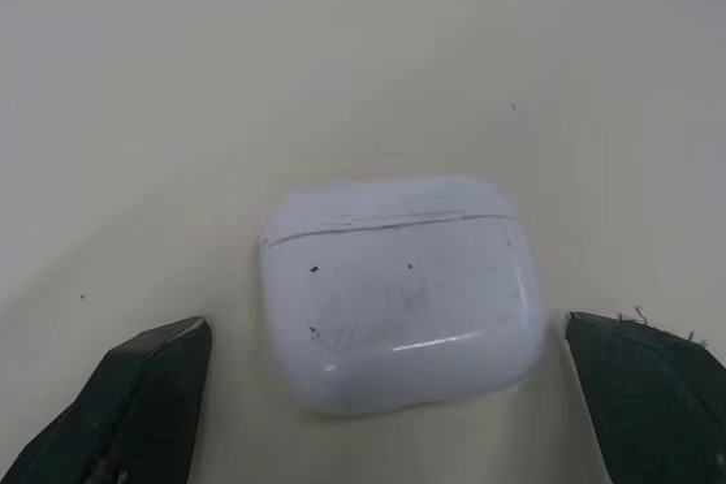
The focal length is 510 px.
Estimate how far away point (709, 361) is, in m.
0.071
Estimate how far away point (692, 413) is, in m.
0.065
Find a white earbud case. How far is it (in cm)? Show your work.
Position in the image: (402, 292)
Opposite edges: (264, 312), (534, 270)
Span in pixels = √((534 − 264)² + (312 − 270)²) = 273 px
Actual span ≈ 4.9 cm
Distance from the camera = focal length × actual span ÷ span in pixels = 510 × 4.9 ÷ 273 = 9.2 cm
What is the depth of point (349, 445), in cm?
9.7
